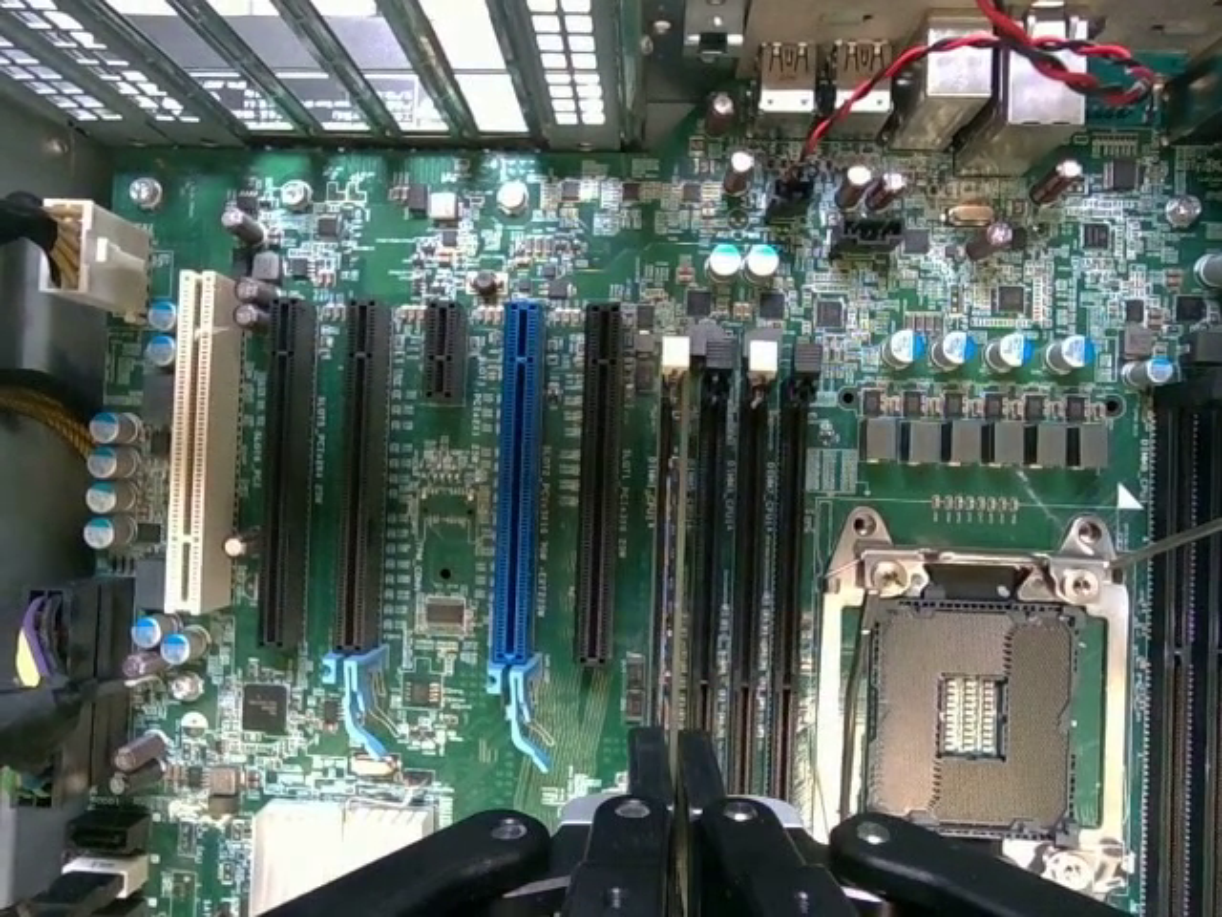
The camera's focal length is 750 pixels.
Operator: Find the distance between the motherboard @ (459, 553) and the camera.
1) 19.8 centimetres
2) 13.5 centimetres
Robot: 1) 19.8 centimetres
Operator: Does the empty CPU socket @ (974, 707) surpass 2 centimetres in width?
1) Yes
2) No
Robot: 1) Yes
